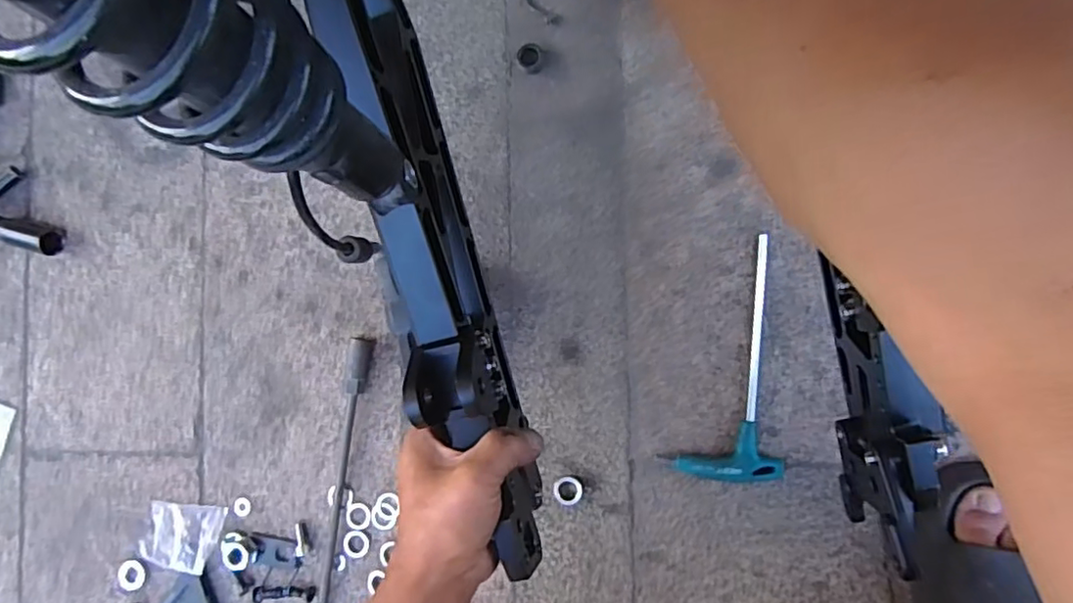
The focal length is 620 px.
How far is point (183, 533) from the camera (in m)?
0.57
